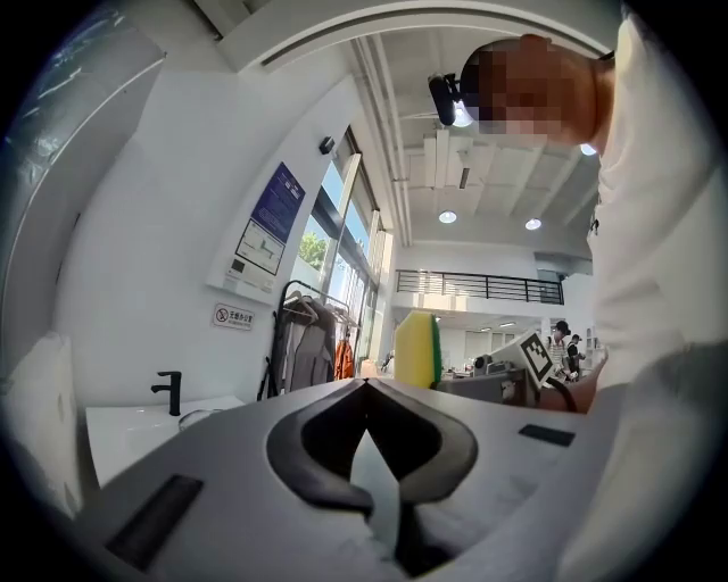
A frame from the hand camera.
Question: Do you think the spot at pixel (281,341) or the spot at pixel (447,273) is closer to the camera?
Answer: spot at pixel (281,341)

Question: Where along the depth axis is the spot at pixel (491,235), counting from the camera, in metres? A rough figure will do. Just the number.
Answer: 4.7

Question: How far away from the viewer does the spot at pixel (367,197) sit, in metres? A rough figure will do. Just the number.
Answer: 3.7

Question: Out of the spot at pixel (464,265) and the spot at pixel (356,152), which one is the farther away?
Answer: spot at pixel (464,265)

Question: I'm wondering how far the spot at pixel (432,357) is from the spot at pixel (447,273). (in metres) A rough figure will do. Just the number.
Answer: 5.4

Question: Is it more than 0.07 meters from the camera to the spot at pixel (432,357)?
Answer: Yes

